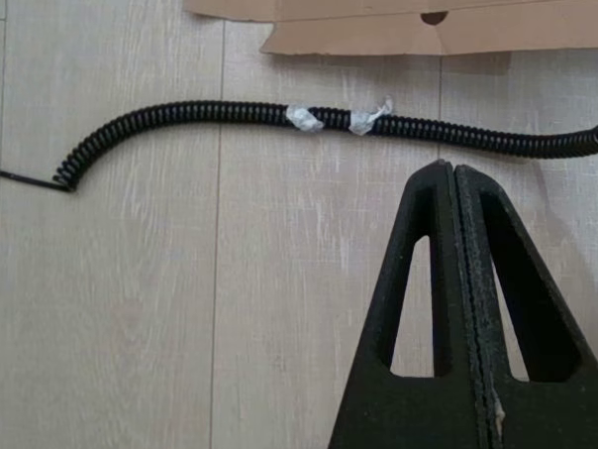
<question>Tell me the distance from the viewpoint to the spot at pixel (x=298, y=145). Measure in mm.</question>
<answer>617 millimetres</answer>
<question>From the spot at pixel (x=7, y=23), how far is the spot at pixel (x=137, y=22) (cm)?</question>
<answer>12.2 centimetres</answer>
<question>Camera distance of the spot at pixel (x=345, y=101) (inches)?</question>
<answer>24.1 inches</answer>
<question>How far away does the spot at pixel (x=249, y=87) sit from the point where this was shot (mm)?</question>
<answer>622 millimetres</answer>
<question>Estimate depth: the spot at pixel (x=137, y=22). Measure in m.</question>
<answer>0.633 metres</answer>
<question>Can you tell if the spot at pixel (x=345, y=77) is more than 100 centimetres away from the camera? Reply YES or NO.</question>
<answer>NO</answer>
